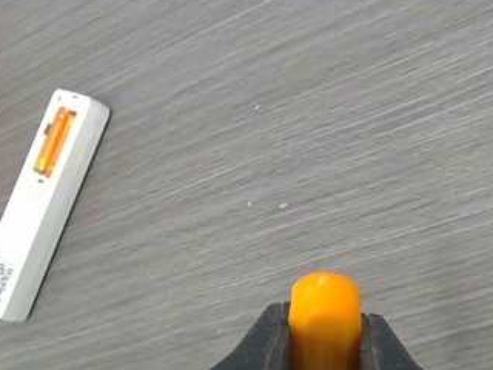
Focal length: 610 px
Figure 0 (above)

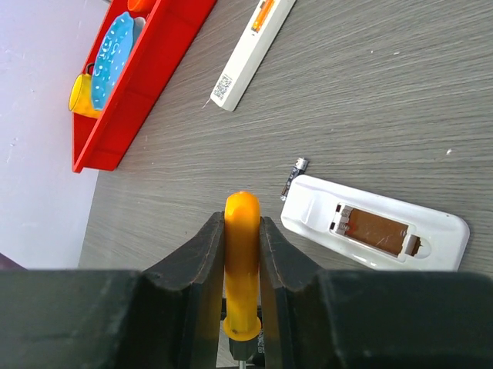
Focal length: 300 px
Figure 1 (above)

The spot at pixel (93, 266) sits 0.622m from the camera.
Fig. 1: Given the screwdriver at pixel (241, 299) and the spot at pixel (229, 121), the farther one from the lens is the spot at pixel (229, 121).
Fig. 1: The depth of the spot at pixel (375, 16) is 0.250m.
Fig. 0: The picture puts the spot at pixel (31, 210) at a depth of 0.398m.
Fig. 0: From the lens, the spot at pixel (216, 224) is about 0.346m away.
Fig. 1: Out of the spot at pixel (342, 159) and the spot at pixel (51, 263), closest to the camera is the spot at pixel (342, 159).
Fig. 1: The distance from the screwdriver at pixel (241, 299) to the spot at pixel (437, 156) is 0.158m.
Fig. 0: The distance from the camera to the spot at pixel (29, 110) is 0.461m.
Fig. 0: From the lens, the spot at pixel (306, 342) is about 0.124m away.
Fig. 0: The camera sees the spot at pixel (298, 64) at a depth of 0.349m.
